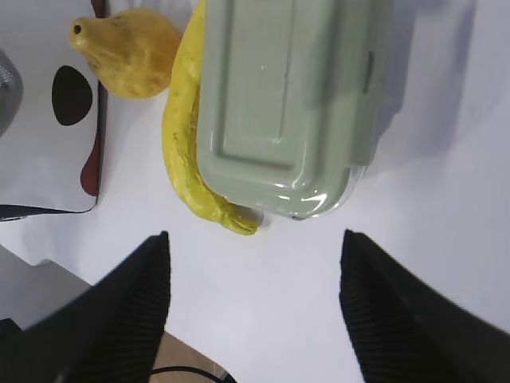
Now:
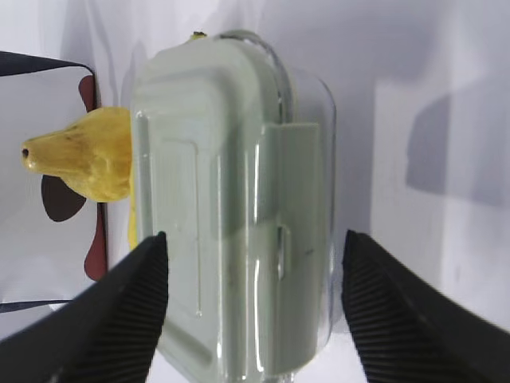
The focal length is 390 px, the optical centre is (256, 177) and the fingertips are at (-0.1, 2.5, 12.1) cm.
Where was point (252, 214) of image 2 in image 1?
[350, 40]
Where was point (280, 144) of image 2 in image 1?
out of view
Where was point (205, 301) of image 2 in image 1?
[289, 126]
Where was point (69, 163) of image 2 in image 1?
[114, 46]
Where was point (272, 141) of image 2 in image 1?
out of view
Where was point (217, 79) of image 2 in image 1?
out of view
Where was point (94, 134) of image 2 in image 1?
[137, 25]
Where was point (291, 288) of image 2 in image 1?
[371, 101]
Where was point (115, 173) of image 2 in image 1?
[151, 66]
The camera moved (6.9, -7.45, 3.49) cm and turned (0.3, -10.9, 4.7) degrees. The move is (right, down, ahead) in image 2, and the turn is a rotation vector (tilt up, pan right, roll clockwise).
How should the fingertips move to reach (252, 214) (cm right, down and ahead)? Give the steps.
In image 1: (350, 40)
Lens distortion: small
With the camera's turn undone = (350, 40) rotated by (-0.3, 10.9, -4.7) degrees = (420, 23)
Parallax in y = 23 − 214 = -191 px
Pixels from centre = 23 − 177 = -154 px
Depth = (focal length × move down − pixels from centre × move ahead) / parallax = (390 × (-7.45) − (-154) × 3.49) / (-191) = (-2905.5 − (-537.46)) / (-191) = -2368.04 / (-191) = 12.4 cm
Right of the camera = (x − centre x) × depth / focal length = (252 − 256) × 12.4 / 390 = -0.1 cm
Down from the camera = (y − centre y) × depth / focal length = (214 − 177) × 12.4 / 390 = 1.2 cm
Offset = (right, down, depth) − fingertips = (-0.1, 1.2, 12.4) − (-0.1, 2.5, 12.1) = (0.0, -1.3, 0.3) cm
Between the fingers? maybe
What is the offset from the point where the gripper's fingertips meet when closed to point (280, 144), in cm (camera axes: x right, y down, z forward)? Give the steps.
In image 1: out of view, so can't triangulate
Estimated depth ≈ 12.0 cm
Right of the camera = (x − centre x) × depth / focal length = (280 − 256) × 12.0 / 390 = 0.7 cm
Down from the camera = (y − centre y) × depth / focal length = (144 − 177) × 12.0 / 390 = -1.0 cm
Offset = (right, down, depth) − fingertips = (0.7, -1.0, 12.0) − (-0.1, 2.5, 12.1) = (0.8, -3.5, -0.1) cm
Between the fingers? no
